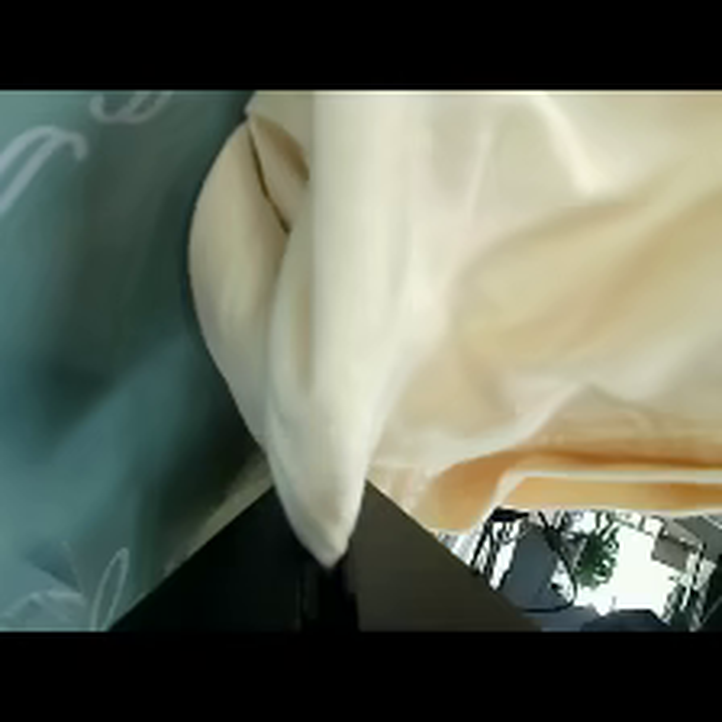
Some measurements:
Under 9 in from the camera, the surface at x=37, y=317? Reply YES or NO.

YES.

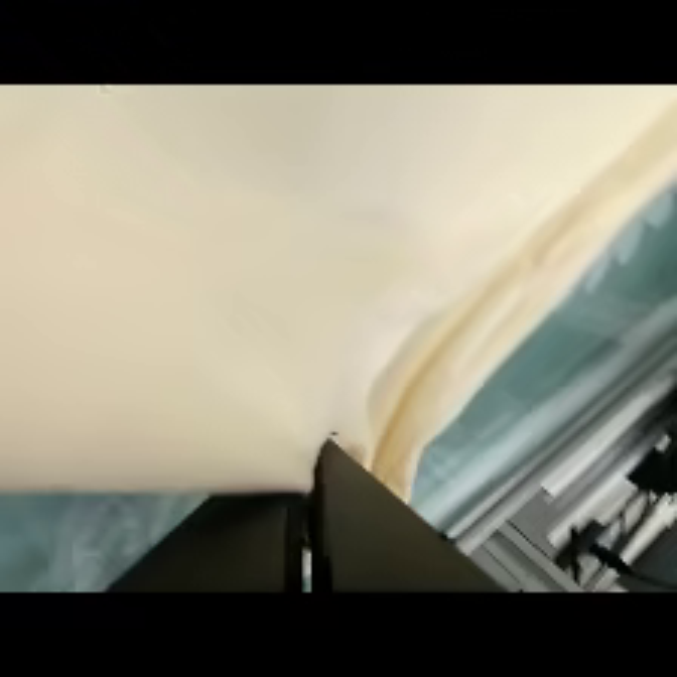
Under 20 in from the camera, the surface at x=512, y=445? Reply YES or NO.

YES.

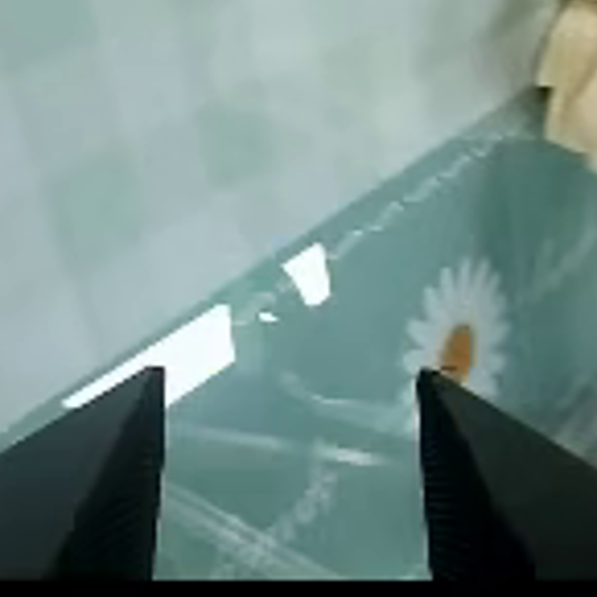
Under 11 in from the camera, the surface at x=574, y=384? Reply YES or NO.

NO.

